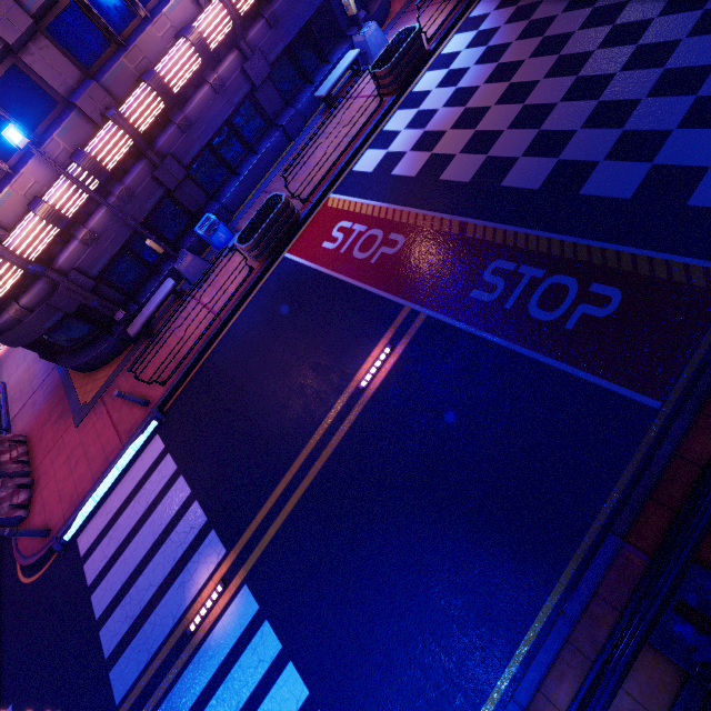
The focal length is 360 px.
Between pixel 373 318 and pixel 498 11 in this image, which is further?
pixel 498 11

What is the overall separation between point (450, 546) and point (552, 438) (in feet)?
8.00

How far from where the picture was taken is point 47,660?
29.6 feet

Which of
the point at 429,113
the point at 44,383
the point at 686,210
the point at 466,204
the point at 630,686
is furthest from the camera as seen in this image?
the point at 44,383

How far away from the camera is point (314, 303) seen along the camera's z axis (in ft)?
33.1

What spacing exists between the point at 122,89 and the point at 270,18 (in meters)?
5.84

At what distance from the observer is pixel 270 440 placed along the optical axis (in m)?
8.67

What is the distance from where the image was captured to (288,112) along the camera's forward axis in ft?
47.3

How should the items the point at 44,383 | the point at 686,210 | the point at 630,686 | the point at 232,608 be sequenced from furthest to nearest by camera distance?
the point at 44,383
the point at 232,608
the point at 686,210
the point at 630,686

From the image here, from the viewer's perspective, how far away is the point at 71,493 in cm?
1141

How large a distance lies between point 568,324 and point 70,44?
15.2m

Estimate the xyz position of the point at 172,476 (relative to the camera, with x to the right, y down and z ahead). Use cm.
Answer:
(-503, 332, 979)

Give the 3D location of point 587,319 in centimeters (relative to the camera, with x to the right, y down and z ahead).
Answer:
(415, -65, 638)

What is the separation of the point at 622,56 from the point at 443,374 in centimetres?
911

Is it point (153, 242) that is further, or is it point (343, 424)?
point (153, 242)

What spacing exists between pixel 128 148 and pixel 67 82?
2.12m

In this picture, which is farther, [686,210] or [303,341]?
[303,341]

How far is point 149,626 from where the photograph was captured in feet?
26.2

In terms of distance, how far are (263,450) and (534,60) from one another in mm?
13048

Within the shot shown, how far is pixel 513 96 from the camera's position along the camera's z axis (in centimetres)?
988

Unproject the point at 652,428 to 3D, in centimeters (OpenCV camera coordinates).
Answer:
(440, 108, 526)

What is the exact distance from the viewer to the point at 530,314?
22.7 ft

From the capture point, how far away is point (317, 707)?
5.76 m
